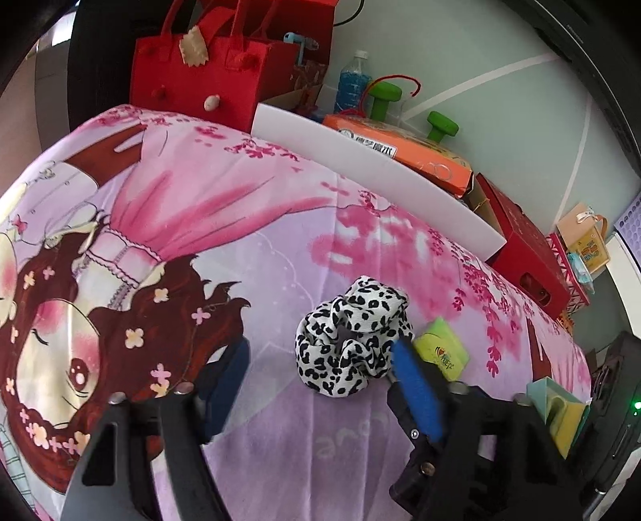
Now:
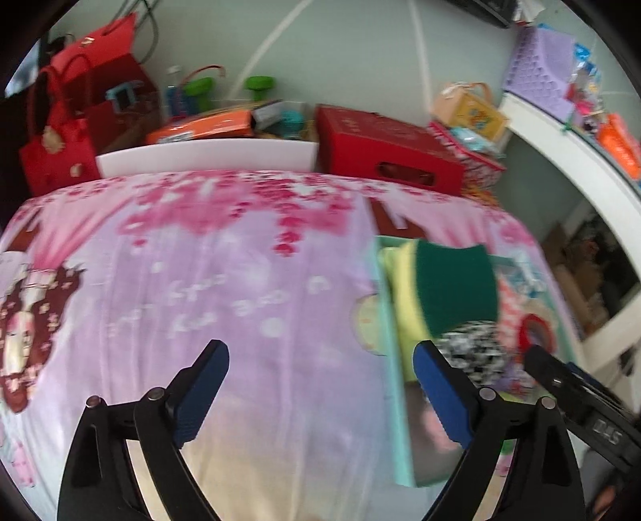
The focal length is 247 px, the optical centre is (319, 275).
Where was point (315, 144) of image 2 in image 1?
[503, 239]
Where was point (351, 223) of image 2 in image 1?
[521, 347]
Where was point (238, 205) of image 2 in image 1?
[457, 292]
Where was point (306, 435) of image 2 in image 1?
out of view
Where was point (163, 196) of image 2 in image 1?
[374, 227]
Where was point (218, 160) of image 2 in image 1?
[420, 206]
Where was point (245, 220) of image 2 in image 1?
[464, 317]
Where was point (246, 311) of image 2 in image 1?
hidden
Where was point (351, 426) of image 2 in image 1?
out of view
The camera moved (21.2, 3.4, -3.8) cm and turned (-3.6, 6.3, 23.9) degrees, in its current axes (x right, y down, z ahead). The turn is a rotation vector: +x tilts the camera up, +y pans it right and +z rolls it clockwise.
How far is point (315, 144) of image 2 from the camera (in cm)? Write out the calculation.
In image 1: (503, 239)
Lens distortion: too large to triangulate
Estimated depth ≈ 35.6 cm
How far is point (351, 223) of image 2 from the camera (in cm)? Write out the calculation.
In image 1: (521, 347)
Lens distortion: too large to triangulate
Estimated depth ≈ 30.0 cm
